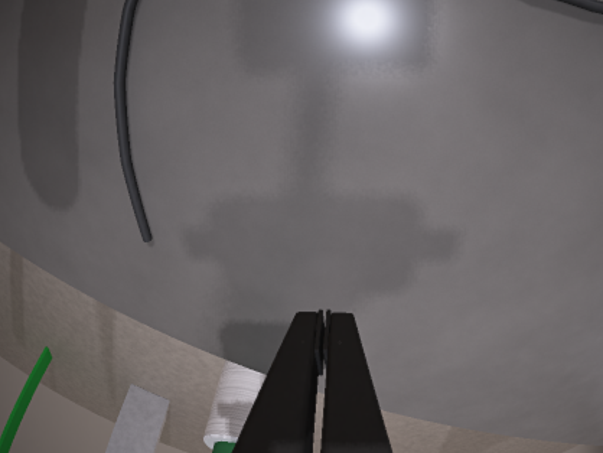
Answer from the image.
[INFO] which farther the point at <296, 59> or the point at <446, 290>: point at <446, 290>
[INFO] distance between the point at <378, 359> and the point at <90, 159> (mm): 235
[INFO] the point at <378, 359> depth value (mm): 230
